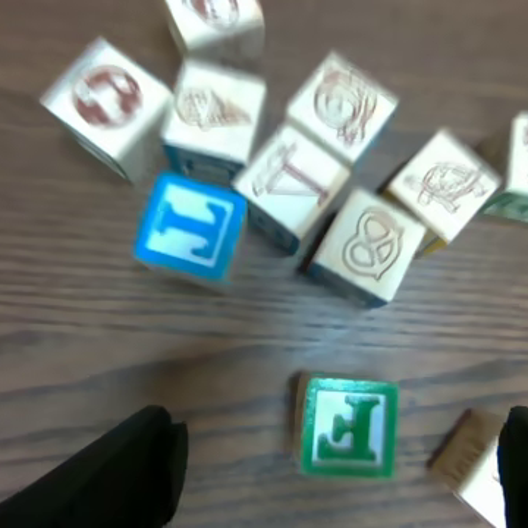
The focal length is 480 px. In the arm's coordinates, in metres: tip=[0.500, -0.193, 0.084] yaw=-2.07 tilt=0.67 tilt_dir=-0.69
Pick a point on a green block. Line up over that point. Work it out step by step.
Green block: at (348, 427)
Where the gripper would land: (292, 403)
Gap right in the image ≈ 0.017 m
Gap up in the image ≈ -0.007 m
Image right, in the arm's axes = (cos(yaw), sin(yaw)) = (cos(-2.07), sin(-2.07)) = (-0.479, -0.878)
Image up, in the arm's axes = (-sin(yaw), cos(yaw)) = (0.878, -0.479)
Move = gap right * image right + gap up * image up = 0.017 * (-0.479, -0.878) + (-0.007) * (0.878, -0.479) = (-0.014, -0.012) m
Target = tip + move = (0.500, -0.193) + (-0.014, -0.012) = (0.486, -0.205) m
Distance to move = sqrt((-0.014)^2 + (-0.012)^2) = 0.018 m
Lined up to begin with (within 0.02 m)? 0.018 < 0.02, so yes
